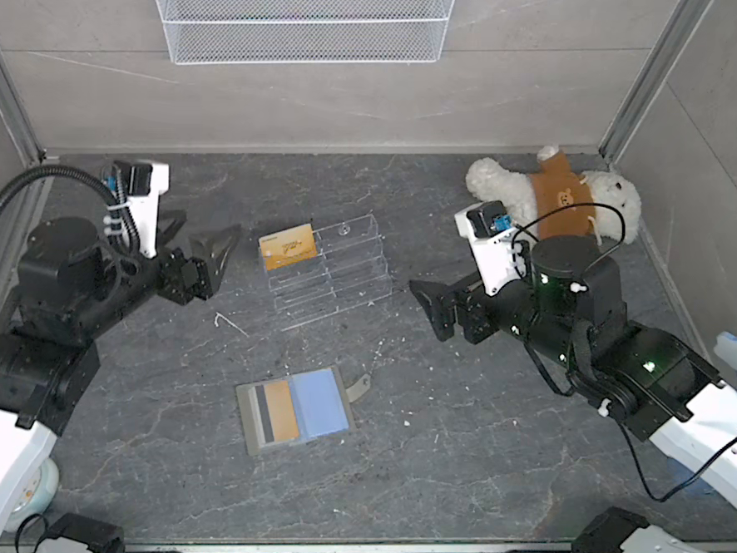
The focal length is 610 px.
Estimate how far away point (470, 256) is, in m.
0.630
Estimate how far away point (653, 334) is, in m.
0.526
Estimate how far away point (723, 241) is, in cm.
97.7
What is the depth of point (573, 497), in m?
0.826
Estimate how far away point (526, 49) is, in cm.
107.7
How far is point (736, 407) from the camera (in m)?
0.479
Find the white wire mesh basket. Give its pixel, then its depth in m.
(235, 16), 0.900 m
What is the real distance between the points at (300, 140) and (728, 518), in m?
0.915
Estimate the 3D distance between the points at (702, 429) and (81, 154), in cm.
113.5
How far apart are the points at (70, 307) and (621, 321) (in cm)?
48.1
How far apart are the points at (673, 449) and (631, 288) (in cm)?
60.9
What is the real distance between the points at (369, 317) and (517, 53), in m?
0.538
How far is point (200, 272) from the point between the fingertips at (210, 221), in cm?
9.9
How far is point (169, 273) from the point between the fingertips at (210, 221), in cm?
10.7
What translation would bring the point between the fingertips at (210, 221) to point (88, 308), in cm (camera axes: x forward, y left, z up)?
-14.3, 8.9, -7.3
